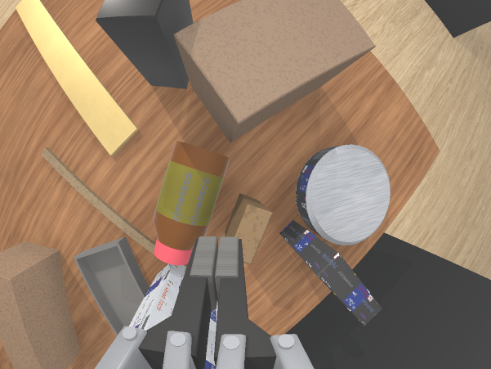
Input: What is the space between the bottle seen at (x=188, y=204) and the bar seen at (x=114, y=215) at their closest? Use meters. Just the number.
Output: 0.008
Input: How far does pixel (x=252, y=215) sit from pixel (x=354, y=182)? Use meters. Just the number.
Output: 0.093
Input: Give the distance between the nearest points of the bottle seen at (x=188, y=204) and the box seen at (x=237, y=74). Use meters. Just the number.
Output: 0.013
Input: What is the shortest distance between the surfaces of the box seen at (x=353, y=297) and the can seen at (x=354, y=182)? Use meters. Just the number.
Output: 0.006
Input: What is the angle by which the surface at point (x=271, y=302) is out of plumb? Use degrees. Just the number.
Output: 90
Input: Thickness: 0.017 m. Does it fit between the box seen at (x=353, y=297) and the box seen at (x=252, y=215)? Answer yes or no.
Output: yes
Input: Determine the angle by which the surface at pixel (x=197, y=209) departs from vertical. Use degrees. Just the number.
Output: 61
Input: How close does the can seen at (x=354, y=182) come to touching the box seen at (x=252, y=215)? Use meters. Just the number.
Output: 0.033
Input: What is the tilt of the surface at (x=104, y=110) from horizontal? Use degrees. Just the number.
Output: 0
